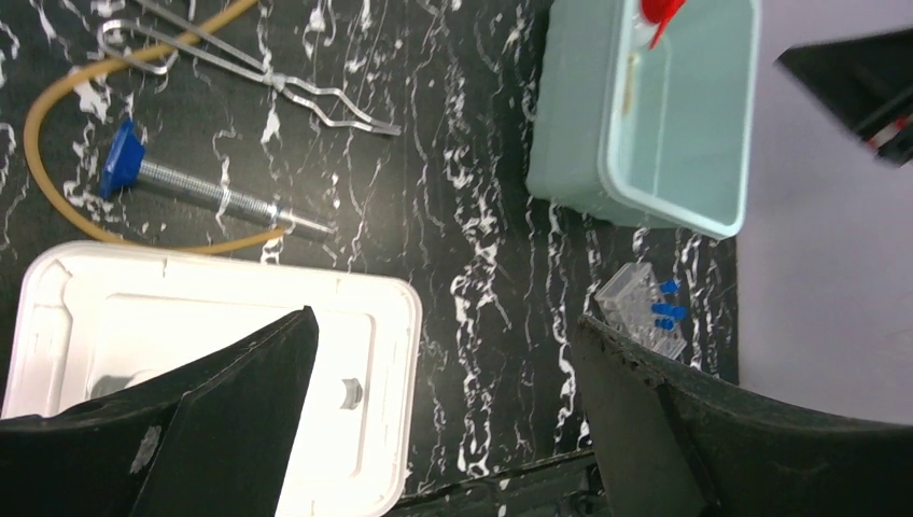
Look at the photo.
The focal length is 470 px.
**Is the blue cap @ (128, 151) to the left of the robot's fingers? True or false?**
true

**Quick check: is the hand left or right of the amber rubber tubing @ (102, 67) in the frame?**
right

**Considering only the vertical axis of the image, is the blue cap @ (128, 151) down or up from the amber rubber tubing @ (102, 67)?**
down

